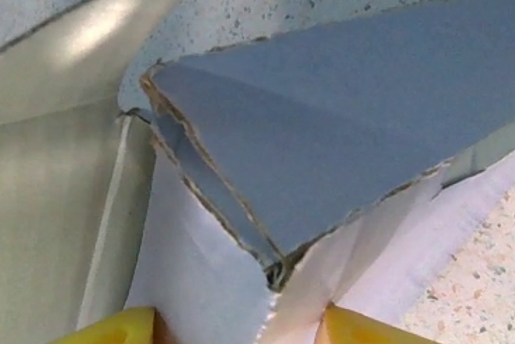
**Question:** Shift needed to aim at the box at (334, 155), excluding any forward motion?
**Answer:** Adjust 13 mm right and 36 mm up.

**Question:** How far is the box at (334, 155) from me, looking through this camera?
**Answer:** The box at (334, 155) sits about 76 mm away.

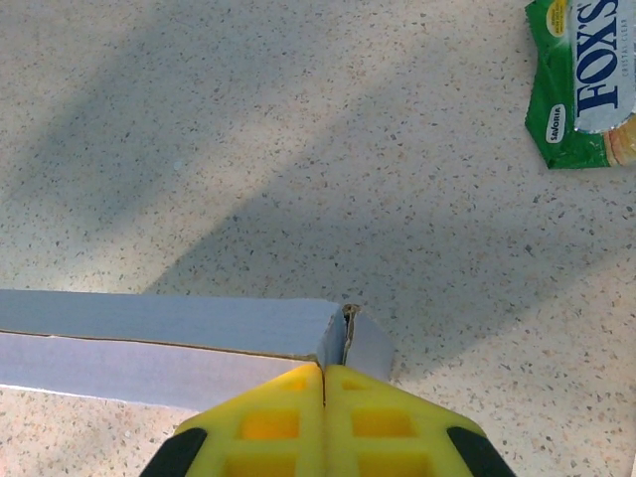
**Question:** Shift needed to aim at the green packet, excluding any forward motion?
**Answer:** Adjust 151 mm right and 38 mm up.

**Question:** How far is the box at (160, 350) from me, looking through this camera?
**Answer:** The box at (160, 350) sits about 106 mm away.

